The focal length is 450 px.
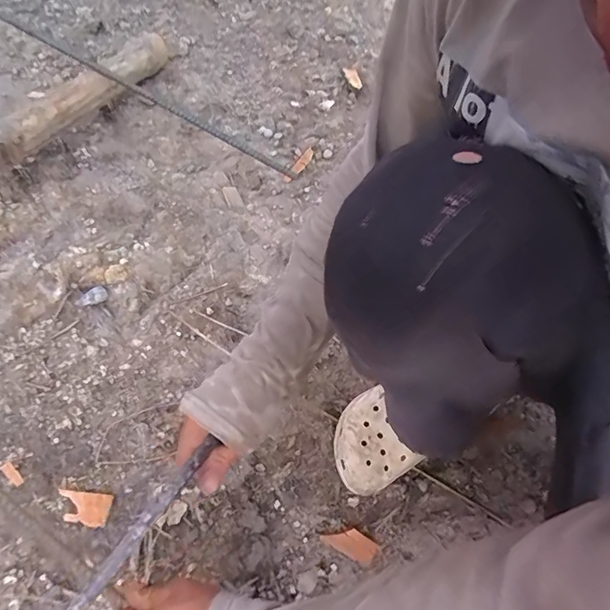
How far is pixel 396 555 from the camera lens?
573 mm

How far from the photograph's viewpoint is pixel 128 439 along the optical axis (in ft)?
1.76

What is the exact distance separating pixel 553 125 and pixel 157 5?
86.7cm

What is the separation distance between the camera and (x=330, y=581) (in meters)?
0.56

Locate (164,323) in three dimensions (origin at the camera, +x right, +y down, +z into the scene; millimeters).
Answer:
(-189, 25, 608)

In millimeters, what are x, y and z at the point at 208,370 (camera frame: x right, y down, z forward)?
(-124, 84, 586)

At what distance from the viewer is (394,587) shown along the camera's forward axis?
1.019ft

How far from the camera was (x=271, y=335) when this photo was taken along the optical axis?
0.43m

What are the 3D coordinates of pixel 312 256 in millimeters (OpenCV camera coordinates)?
(7, -48, 445)

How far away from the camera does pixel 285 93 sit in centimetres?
79.9

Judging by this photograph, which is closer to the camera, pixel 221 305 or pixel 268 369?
pixel 268 369

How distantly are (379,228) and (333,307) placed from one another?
6.5cm

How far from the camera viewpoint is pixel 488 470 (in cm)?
62.1

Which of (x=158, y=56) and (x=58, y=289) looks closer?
(x=58, y=289)

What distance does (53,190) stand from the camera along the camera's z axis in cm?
64.2

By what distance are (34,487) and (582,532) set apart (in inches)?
19.90

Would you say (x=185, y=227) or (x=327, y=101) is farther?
(x=327, y=101)

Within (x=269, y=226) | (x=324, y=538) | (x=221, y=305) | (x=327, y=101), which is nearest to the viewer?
(x=324, y=538)

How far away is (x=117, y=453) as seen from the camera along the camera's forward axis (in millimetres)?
528

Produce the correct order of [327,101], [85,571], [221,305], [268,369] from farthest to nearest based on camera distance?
[327,101] → [221,305] → [85,571] → [268,369]

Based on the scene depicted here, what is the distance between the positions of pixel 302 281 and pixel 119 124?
0.49 metres

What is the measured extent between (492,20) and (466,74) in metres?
0.03

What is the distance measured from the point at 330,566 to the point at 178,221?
50.5 centimetres
